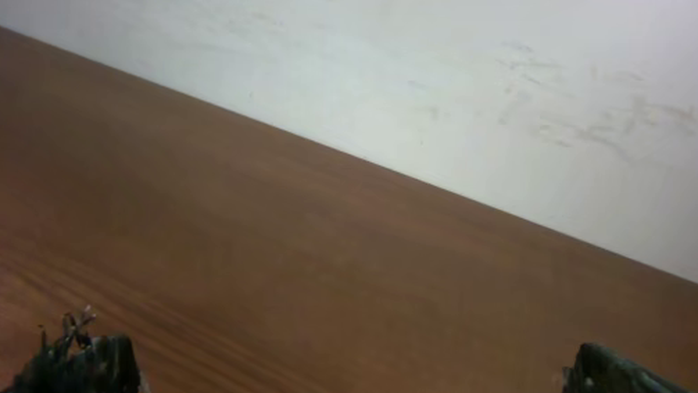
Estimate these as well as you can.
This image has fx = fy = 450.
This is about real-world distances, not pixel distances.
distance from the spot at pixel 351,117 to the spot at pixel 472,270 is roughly 0.28 m
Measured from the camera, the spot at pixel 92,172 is 0.46 m away.
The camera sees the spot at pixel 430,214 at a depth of 0.56 m.
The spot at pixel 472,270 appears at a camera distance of 0.47 m.
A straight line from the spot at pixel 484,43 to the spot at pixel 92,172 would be 0.46 m long.
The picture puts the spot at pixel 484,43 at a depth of 0.55 m.
